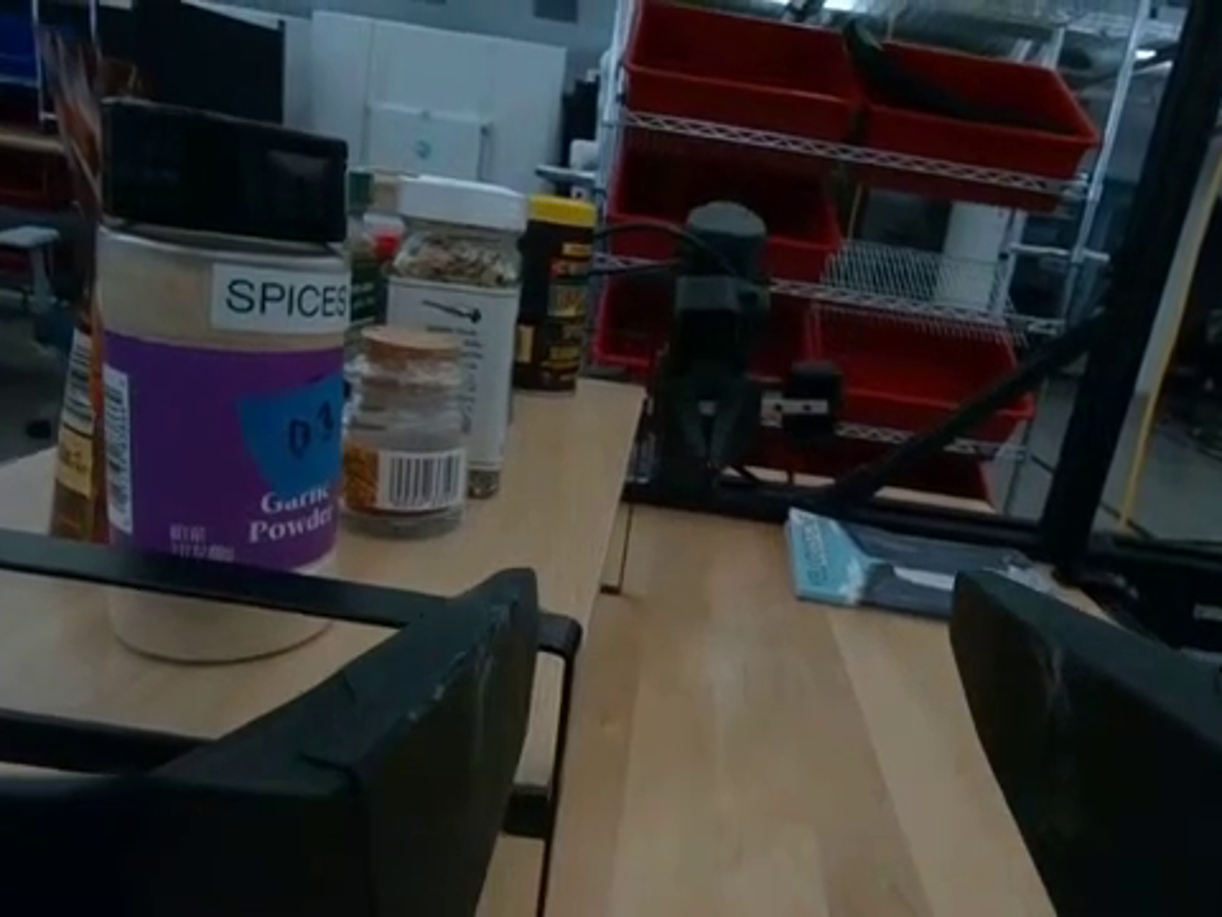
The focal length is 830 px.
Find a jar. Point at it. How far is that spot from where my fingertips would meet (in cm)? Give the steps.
Where the fingertips would meet: pixel (752, 610), depth: about 11.0 cm
Jar: pixel (406, 421), depth: about 24.6 cm
Forward = object depth - fingertip depth = 24.6 - 11.0 = 13.6 cm
Right of the fingertips: about -9.1 cm
Down from the fingertips: about -3.2 cm
Total distance = sqrt(forward^2 + right^2 + down^2) = sqrt(13.6^2 + (-9.1)^2 + (-3.2)^2) = 16.7 cm
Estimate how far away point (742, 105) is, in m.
1.820
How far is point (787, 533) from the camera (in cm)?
73.0
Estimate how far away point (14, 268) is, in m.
3.499
